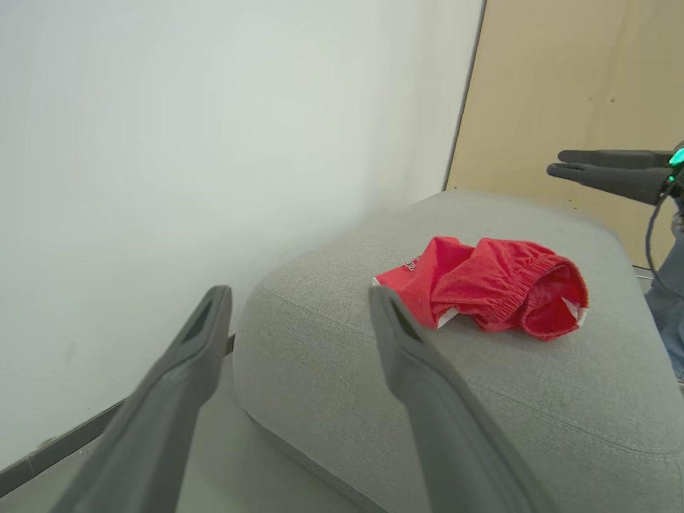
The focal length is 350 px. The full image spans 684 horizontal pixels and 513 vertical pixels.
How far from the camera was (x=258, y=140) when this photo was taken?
30.31 inches

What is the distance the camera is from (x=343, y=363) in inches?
17.62

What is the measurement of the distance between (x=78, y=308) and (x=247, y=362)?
29.9 cm

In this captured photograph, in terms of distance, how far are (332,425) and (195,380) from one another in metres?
0.45

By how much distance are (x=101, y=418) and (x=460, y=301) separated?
0.69m

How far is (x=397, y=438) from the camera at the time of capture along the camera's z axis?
0.42 m

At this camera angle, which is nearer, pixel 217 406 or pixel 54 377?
pixel 54 377

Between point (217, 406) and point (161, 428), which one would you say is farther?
point (217, 406)

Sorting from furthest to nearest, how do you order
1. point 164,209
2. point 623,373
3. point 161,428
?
1. point 164,209
2. point 623,373
3. point 161,428

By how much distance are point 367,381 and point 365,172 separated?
3.123 feet

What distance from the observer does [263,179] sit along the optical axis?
82.1cm

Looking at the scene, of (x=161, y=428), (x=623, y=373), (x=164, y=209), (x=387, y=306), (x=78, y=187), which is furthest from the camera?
(x=164, y=209)

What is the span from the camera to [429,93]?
60.46 inches

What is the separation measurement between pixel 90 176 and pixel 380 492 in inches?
24.06

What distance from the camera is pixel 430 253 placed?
43.8 centimetres

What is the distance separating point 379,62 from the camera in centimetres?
111.1

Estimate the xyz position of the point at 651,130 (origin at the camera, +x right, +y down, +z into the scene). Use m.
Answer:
(1.235, -0.503, 1.447)

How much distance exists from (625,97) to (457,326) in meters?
1.60

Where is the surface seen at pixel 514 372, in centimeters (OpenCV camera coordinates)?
(18.2, 12.3, 38.8)

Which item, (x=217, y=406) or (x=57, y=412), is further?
(x=217, y=406)

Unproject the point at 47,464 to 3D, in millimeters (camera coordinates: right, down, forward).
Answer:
(-508, 363, 544)

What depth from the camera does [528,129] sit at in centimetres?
164.6

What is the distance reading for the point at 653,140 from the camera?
1452 millimetres
